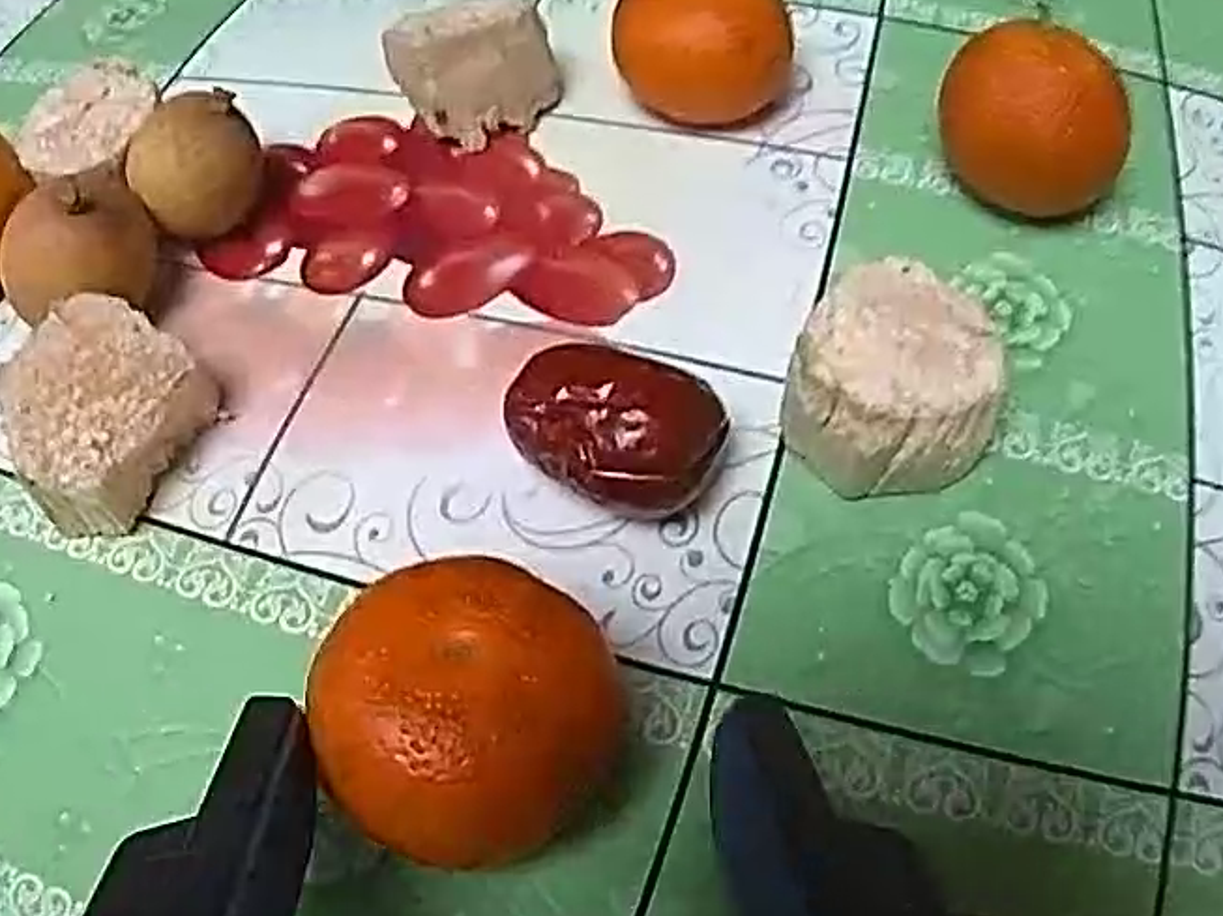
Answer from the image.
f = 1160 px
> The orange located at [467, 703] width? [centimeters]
3.1 cm
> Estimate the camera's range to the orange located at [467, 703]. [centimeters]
10.9 cm
